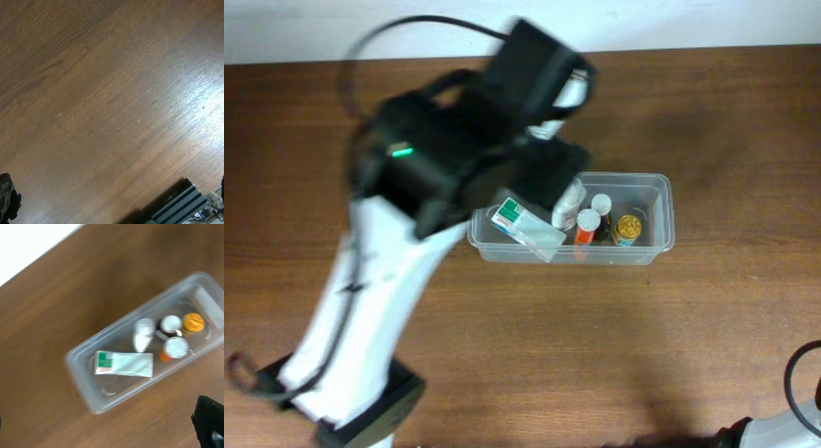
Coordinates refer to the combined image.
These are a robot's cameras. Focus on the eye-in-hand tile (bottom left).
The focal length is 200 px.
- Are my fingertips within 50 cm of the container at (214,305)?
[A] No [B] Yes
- [B]
